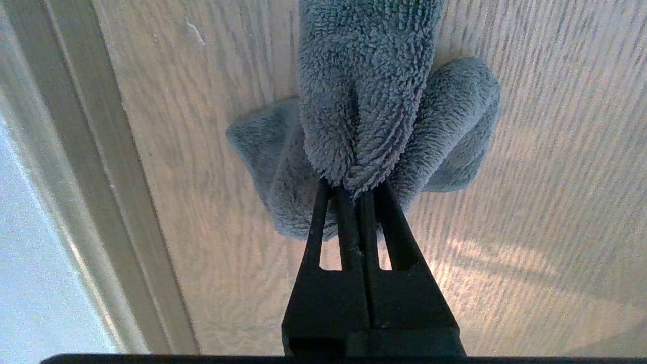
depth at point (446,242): 257 millimetres.
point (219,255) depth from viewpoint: 293 millimetres.
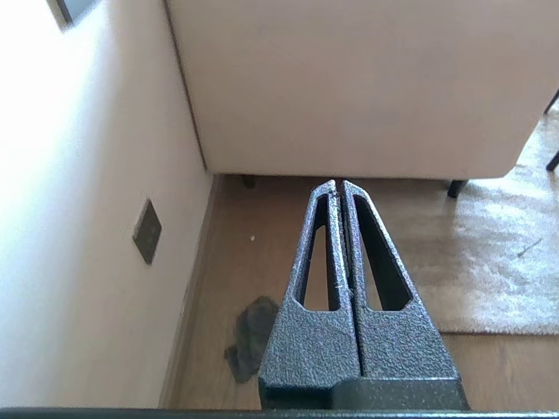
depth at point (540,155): 1279 millimetres.
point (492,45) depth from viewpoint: 738 millimetres.
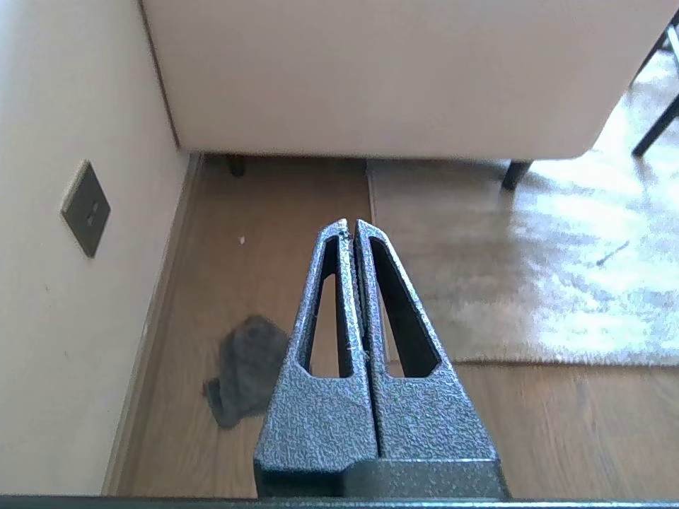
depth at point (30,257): 420 millimetres.
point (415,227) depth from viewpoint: 1018 millimetres.
